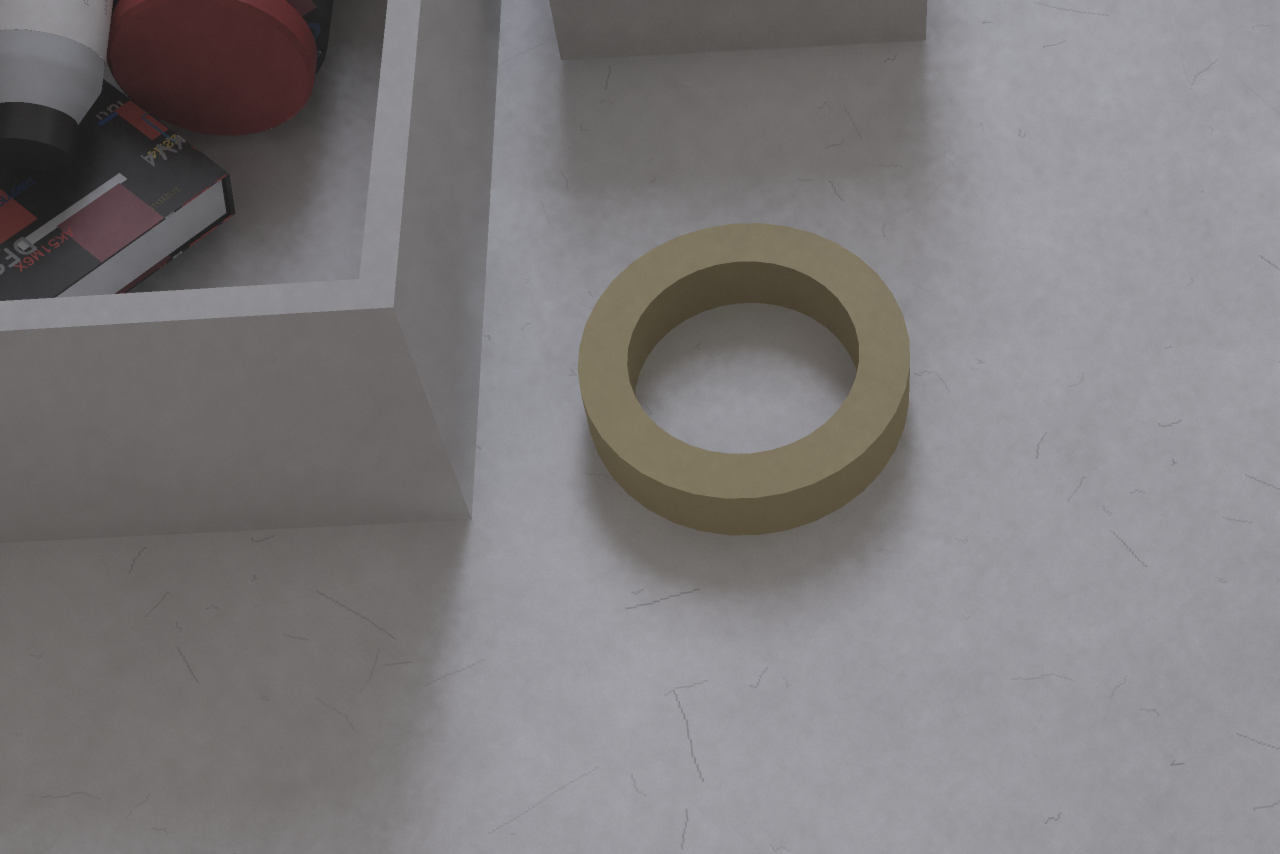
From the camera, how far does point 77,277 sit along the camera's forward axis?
2.070ft

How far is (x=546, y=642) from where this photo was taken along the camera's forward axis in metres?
0.59

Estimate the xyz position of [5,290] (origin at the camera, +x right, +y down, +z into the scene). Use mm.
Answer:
(-213, -46, 626)

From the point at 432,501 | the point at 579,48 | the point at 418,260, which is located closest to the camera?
the point at 418,260

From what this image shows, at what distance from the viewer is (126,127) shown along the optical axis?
671 mm

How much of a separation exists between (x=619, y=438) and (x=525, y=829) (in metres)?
0.13

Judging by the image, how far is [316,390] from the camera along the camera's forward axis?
1.800 feet

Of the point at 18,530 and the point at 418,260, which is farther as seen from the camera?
the point at 18,530

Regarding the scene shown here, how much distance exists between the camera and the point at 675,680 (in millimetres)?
576

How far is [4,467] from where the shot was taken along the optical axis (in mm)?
586

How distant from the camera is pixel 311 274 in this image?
67.2cm

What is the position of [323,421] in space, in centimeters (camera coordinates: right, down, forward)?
(-9.6, -0.2, 56.3)

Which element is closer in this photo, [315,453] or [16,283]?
[315,453]

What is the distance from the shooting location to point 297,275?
67.3 cm

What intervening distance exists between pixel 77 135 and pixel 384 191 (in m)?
0.19

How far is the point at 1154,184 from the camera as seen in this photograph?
658 mm

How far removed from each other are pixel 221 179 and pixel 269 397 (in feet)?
0.48

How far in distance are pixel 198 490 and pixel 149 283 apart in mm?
114

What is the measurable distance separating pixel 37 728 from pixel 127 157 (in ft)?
0.67

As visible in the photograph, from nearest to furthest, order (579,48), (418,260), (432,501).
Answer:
(418,260) → (432,501) → (579,48)

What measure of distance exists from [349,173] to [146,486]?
0.16 meters

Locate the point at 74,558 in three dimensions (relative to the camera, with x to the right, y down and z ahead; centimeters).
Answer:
(-18.9, 4.4, 62.2)
